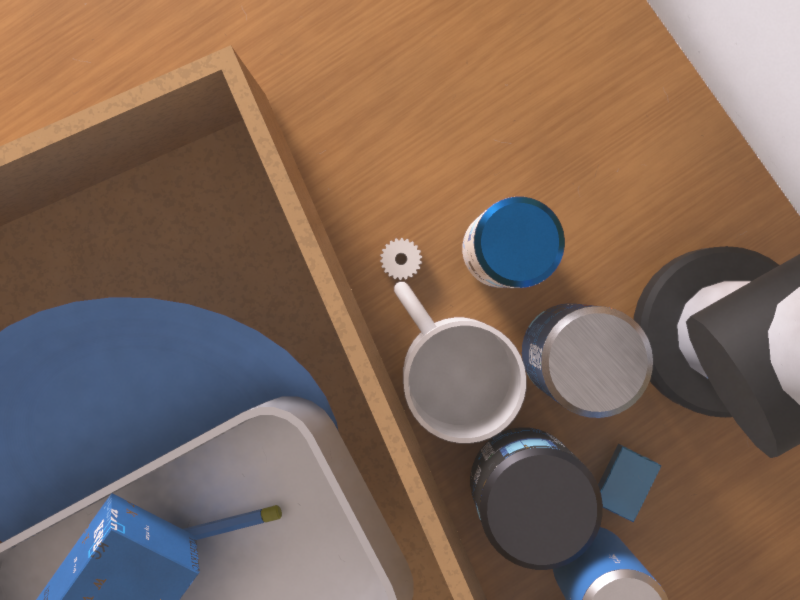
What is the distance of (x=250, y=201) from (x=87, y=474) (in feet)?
0.70

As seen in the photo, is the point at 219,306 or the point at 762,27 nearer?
the point at 762,27

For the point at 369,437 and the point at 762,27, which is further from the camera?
the point at 369,437

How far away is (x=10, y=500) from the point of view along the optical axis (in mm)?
731

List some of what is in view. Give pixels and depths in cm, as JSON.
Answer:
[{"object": "mug", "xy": [460, 375], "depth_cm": 82.0}, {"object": "can", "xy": [514, 243], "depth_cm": 68.9}]

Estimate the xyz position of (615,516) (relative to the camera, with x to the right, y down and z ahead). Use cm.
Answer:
(14.9, 14.9, 82.5)

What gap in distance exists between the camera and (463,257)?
0.82 meters

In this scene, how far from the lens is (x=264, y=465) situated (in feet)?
2.28

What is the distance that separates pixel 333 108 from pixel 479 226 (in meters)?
0.18

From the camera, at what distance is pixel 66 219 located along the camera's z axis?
0.82 m

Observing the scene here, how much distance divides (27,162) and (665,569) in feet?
1.63

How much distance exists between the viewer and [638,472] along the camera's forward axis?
0.81m

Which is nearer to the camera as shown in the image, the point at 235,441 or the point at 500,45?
the point at 235,441

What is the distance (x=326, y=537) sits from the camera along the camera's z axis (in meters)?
0.69

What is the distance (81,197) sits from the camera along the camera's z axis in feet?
2.69

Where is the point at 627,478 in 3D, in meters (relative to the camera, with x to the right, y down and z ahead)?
(0.154, 0.121, 0.807)

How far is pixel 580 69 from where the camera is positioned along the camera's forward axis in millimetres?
822

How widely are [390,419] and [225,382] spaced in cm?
10.8
